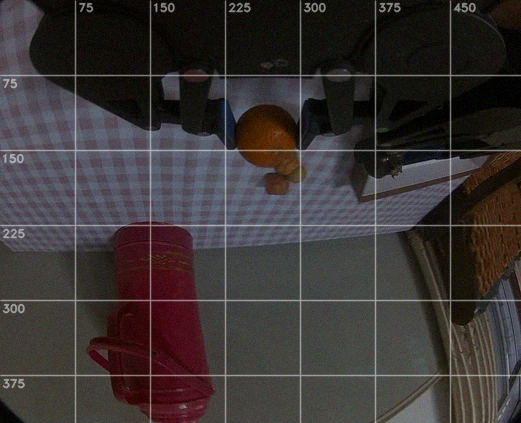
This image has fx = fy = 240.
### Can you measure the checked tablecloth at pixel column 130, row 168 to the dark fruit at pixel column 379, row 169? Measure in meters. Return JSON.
{"estimate_m": 0.268}

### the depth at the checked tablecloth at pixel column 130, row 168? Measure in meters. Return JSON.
{"estimate_m": 0.256}

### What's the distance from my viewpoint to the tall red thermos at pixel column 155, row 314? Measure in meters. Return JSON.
{"estimate_m": 0.295}

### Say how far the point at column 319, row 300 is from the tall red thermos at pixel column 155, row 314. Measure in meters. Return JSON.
{"estimate_m": 0.391}

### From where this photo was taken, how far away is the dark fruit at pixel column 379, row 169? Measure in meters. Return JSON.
{"estimate_m": 0.185}

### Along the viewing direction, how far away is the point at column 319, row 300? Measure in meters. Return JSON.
{"estimate_m": 0.548}

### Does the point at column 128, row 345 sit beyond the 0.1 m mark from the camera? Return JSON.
{"estimate": true}

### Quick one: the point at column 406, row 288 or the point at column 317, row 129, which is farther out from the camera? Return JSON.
{"estimate": "point at column 406, row 288"}

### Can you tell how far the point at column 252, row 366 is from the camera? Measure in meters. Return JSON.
{"estimate_m": 0.418}

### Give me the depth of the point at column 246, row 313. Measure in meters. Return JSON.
{"estimate_m": 0.480}

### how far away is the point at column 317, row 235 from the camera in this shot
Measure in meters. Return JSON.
{"estimate_m": 0.567}

